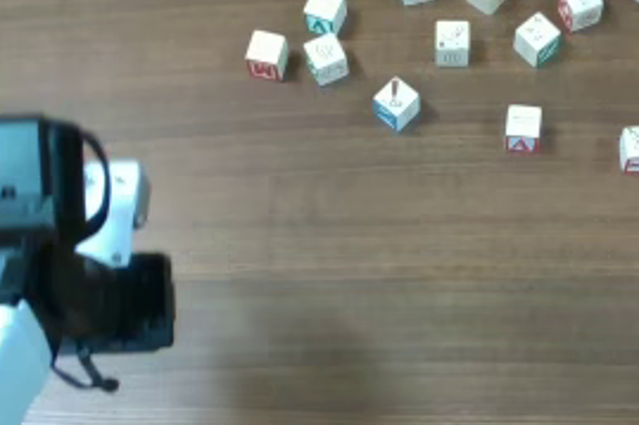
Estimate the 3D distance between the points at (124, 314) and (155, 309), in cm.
2.1
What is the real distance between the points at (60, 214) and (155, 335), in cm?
12.1
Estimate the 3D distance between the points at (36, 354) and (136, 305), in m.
0.183
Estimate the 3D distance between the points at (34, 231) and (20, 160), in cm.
7.2
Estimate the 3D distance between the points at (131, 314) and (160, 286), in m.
0.027
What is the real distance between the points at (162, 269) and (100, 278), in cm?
5.8
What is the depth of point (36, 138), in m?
0.605
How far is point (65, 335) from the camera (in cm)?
64.9
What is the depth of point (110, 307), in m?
0.681
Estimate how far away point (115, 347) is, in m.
0.722
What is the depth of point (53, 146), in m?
0.627
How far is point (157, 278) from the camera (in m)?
0.721
